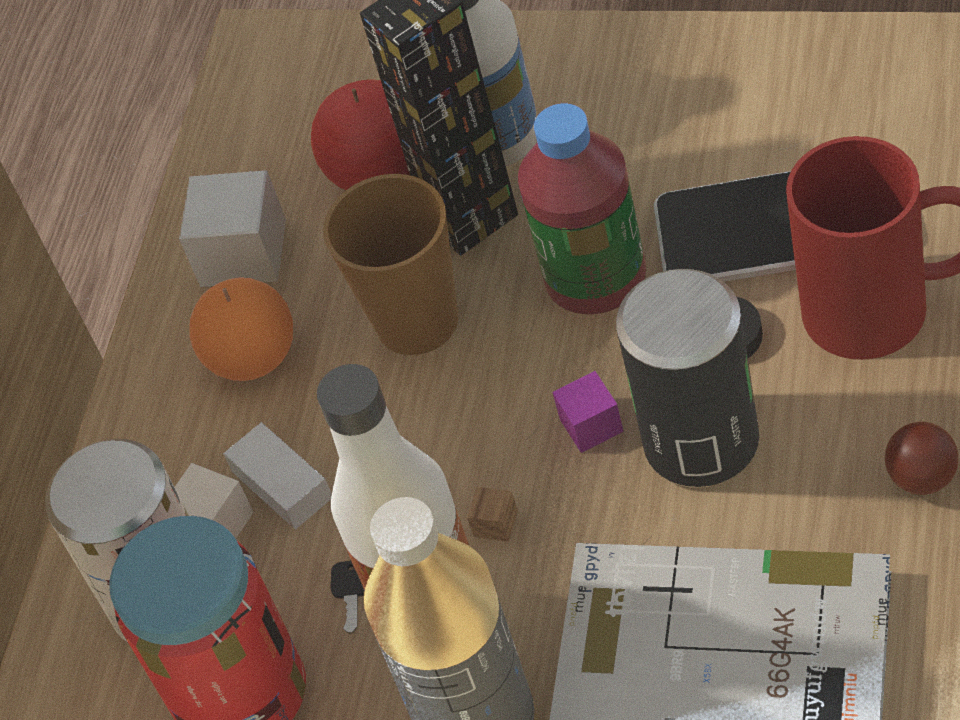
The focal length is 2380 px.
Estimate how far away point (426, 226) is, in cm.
140.9
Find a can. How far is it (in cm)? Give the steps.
Pixel: (689, 377)
Edge pixels: (630, 391), (748, 365)
Size in the image = √((748 − 630)² + (391 − 365)²) = 121 px
Physical size ≈ 6.5 cm
Distance = focal length × physical size ÷ size in the image = 2380 × 6.5 ÷ 121 = 127.9 cm
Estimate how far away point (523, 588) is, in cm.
131.9
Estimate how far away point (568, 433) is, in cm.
137.6
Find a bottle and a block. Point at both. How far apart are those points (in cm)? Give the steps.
Bottle: pixel (441, 622), depth ≈ 113.5 cm
Block: pixel (278, 475), depth ≈ 137.0 cm
Gap across the image ≈ 11.4 cm
Depth gap = 137.0 − 113.5 = 23.5 cm
Distance = √(gap across the image² + depth gap²) = √(11.4² + 23.5²) = 26.1 cm
